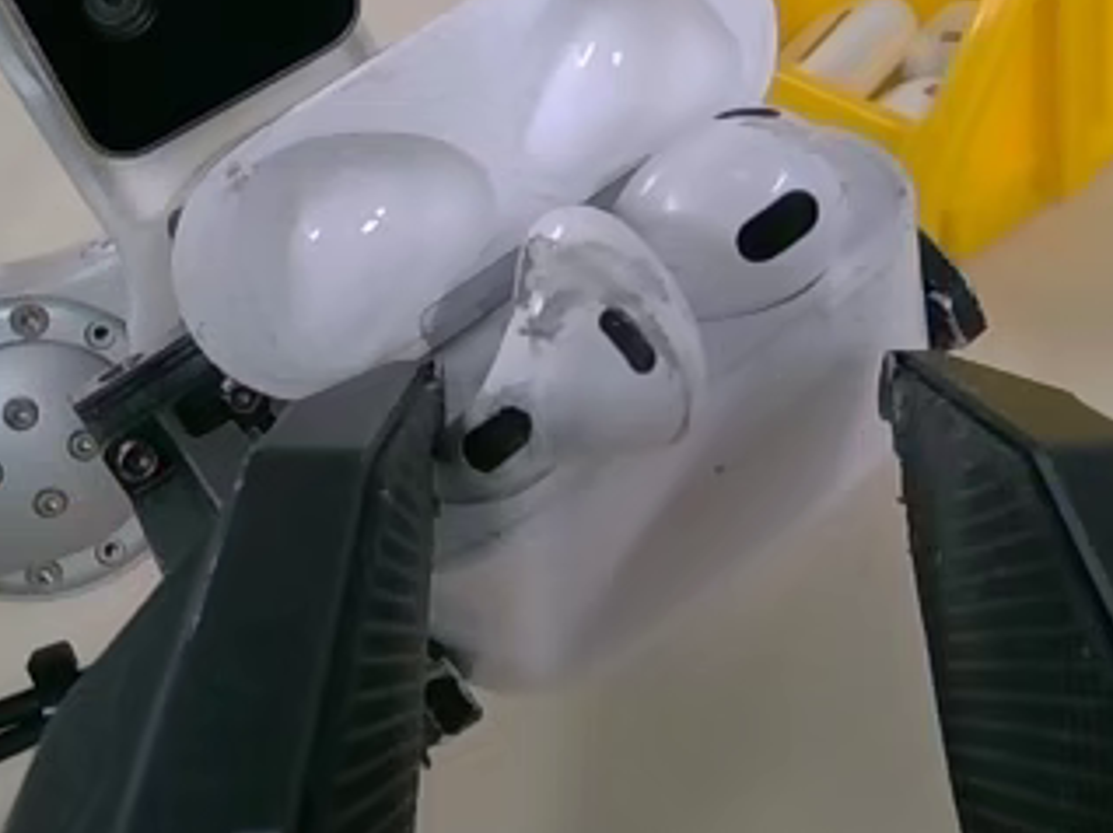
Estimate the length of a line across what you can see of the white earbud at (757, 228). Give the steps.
Actual span ≈ 1.6 cm
Opposite edges: (685, 138), (806, 289)
Apparent span = √((806 - 685)² + (289 - 138)²) = 193 px
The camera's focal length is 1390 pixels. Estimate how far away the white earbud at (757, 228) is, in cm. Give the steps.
Depth = focal length · actual span / apparent span = 1390 · 1.6 / 193 = 11.5 cm
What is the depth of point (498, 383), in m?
0.106
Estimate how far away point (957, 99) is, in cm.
32.4
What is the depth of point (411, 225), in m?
0.115
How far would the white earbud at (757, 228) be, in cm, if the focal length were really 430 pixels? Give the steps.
Depth = focal length · actual span / apparent span = 430 · 1.6 / 193 = 3.6 cm
